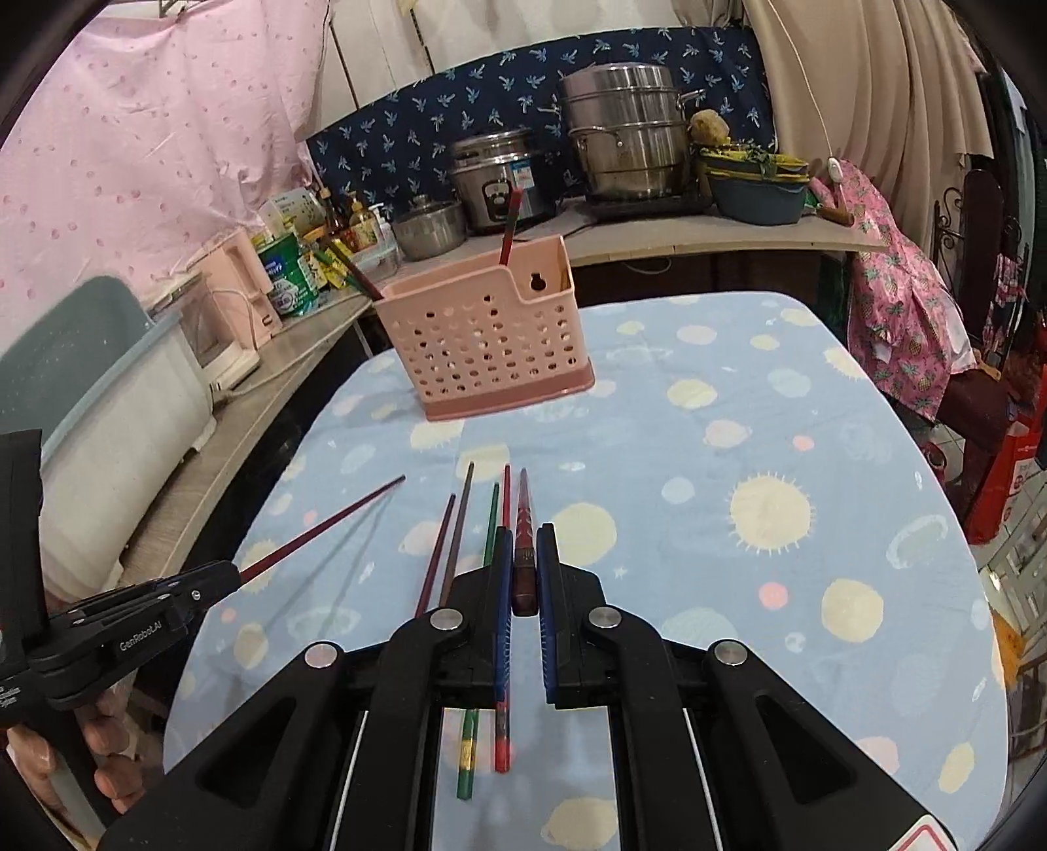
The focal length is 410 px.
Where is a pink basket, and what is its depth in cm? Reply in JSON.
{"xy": [485, 338], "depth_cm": 36.5}
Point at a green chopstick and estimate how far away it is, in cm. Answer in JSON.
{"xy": [466, 757], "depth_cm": 17.4}
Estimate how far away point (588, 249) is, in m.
0.661
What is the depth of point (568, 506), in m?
0.299
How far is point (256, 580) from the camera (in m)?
0.316
